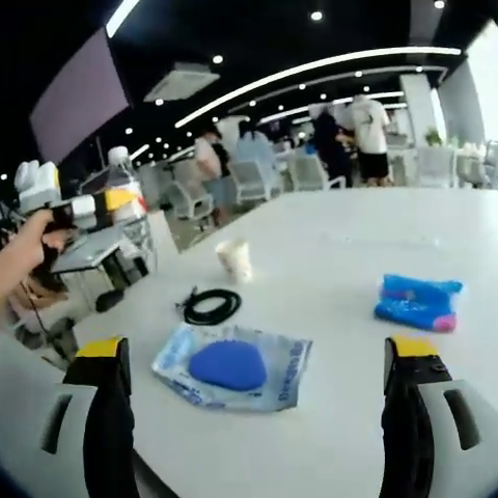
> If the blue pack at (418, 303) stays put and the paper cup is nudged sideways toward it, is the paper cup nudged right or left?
right
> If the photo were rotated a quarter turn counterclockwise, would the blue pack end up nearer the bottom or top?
top
